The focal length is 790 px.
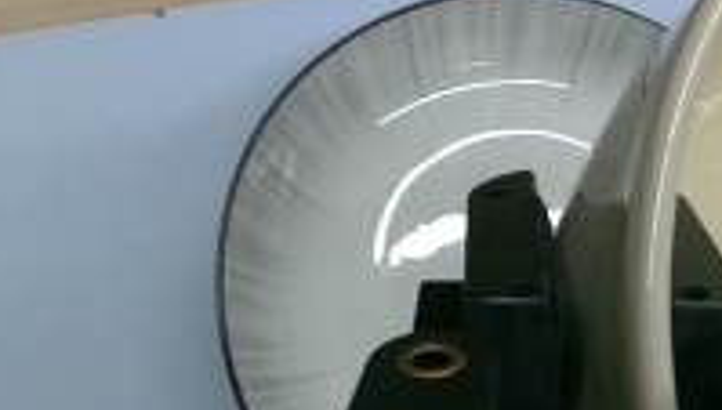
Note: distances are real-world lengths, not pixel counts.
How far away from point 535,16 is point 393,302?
0.10 metres

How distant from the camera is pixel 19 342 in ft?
0.72

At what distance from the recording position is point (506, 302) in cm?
8.3

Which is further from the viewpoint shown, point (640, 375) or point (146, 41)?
point (146, 41)

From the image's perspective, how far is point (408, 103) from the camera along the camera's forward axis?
9.45 inches

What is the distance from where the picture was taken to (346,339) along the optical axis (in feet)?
0.71

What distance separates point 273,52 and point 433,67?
5.2cm

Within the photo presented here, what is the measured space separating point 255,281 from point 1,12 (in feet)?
0.45

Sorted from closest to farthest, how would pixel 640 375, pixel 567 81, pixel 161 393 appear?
pixel 640 375 < pixel 161 393 < pixel 567 81

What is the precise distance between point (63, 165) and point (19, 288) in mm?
37

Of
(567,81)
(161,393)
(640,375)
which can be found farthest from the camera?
(567,81)

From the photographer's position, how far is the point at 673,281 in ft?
0.27

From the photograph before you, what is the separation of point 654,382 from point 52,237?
0.638ft

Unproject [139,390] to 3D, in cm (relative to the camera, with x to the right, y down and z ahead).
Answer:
(-5.6, 4.9, 21.7)

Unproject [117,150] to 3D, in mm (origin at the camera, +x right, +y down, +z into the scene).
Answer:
(-67, -15, 243)

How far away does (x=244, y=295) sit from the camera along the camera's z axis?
201 millimetres

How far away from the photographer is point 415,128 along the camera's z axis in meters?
0.24

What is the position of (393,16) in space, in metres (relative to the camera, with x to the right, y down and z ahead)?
(0.010, -0.053, 0.230)

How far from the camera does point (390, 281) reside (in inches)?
8.98

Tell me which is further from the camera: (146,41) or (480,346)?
(146,41)

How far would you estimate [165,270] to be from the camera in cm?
23.0

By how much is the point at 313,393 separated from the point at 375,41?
3.89 inches
